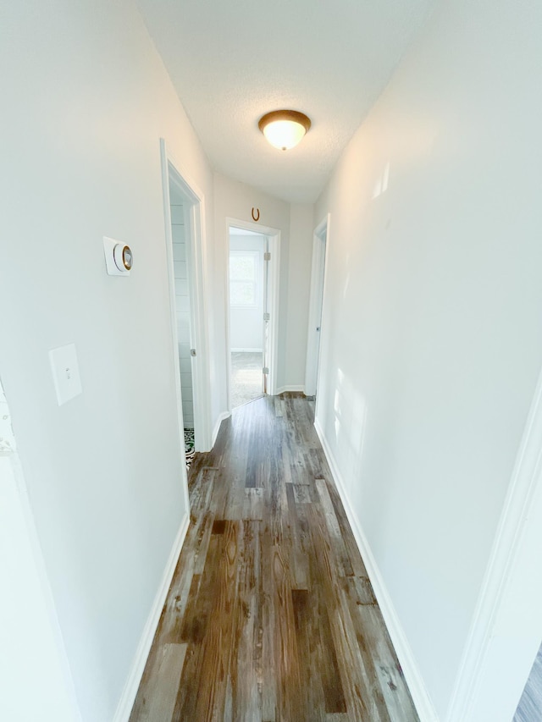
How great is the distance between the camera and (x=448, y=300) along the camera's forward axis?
0.90 metres

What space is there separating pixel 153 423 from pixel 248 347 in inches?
189

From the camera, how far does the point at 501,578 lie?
688 millimetres

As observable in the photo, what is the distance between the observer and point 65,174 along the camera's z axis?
68 cm

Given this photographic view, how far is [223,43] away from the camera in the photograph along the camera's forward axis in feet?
3.77

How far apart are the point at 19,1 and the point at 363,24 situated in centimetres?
108

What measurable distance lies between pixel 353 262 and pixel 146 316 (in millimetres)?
1302

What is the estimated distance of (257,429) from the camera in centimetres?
290

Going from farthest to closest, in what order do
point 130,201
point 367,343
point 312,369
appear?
point 312,369
point 367,343
point 130,201

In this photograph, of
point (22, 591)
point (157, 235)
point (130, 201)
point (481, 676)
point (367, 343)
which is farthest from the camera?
point (367, 343)

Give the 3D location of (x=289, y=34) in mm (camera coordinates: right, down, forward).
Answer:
(68, -1228, 1101)

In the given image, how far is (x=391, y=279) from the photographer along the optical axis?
1312 mm

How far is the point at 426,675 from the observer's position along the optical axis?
0.98m

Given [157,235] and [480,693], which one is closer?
[480,693]

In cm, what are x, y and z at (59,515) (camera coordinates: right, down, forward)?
(-49, 36, 67)

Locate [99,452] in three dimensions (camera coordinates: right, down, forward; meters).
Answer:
(-0.49, 0.26, 0.84)

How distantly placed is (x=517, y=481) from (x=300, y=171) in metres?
2.49

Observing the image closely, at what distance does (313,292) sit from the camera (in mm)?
3404

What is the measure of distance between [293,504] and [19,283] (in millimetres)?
1879

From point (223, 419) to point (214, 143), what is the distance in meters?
2.34

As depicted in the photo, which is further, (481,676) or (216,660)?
(216,660)

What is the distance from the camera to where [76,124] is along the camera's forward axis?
0.71 metres
